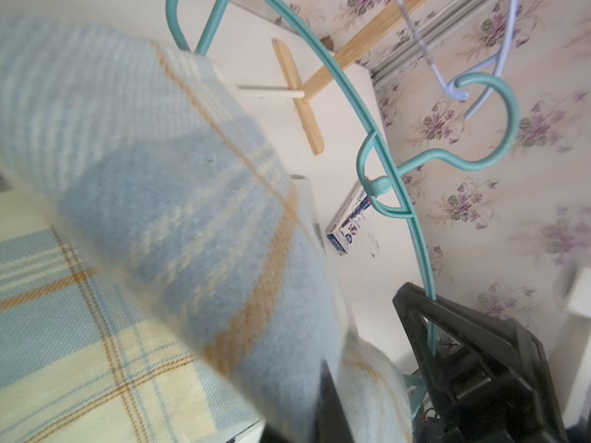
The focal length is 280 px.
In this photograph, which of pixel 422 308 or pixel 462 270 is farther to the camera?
pixel 462 270

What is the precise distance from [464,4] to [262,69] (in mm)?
516

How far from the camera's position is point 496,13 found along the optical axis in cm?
60.5

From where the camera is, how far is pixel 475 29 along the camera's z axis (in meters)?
0.64

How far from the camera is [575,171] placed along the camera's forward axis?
1.770 feet

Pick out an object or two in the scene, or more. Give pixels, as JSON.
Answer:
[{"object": "teal plastic hanger", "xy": [380, 185]}]

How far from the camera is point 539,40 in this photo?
558mm

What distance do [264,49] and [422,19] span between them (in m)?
0.43

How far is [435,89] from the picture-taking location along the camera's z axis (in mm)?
724

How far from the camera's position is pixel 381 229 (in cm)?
63.1

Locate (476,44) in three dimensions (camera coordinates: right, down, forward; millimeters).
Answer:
(431, -394, 641)

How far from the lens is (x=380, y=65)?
0.80 metres

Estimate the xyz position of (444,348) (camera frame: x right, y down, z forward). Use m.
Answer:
(0.111, 0.088, 0.209)

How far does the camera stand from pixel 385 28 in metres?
0.40

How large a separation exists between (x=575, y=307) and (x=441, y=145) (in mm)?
662

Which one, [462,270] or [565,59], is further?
[462,270]

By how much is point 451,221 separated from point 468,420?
2.061 feet

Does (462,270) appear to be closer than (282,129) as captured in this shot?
No
